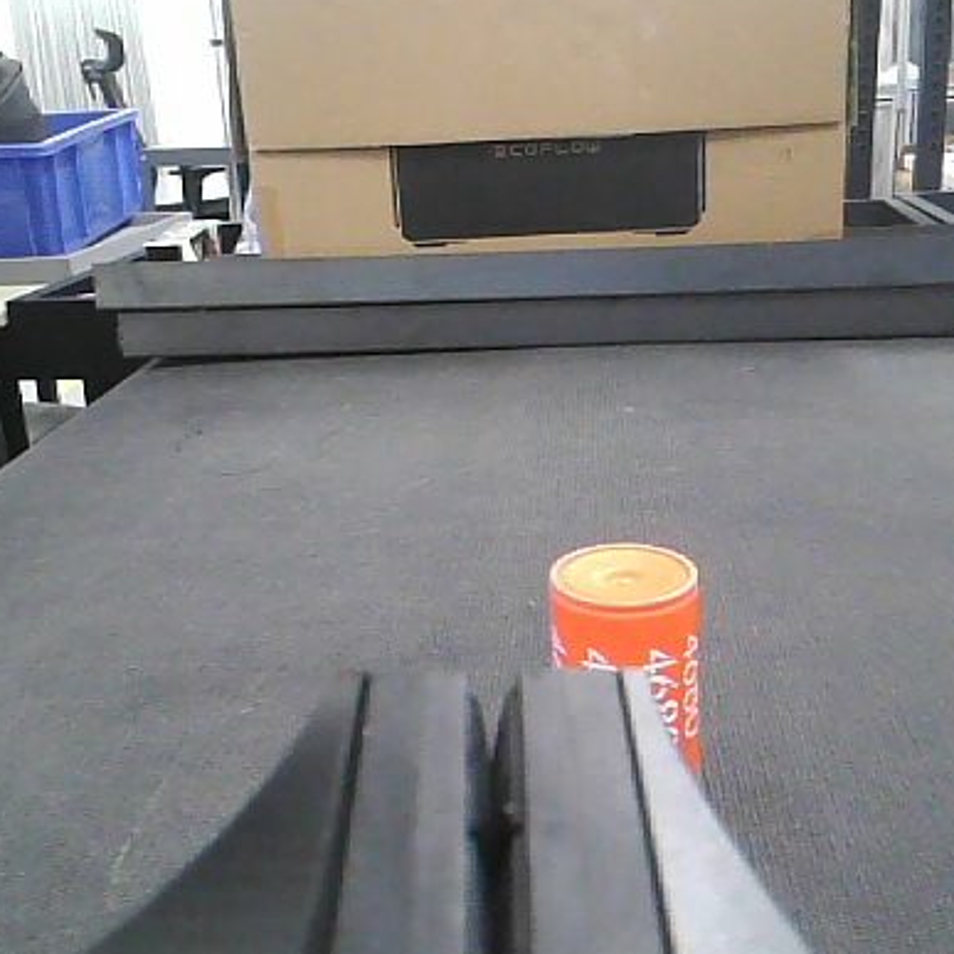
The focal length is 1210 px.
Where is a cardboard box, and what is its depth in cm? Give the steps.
Location: (560, 102)
Edges: (248, 119), (844, 89)
Span in pixels = √((844 - 248)² + (119 - 89)²) = 597 px
Real span ≈ 45.5 cm
Distance from the camera = focal length · real span / span in pixels = 1210 · 45.5 / 597 = 92.2 cm
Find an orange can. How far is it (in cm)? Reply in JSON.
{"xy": [627, 600], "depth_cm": 43.6}
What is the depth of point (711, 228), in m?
0.931
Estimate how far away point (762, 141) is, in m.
0.977
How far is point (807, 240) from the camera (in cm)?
90.6
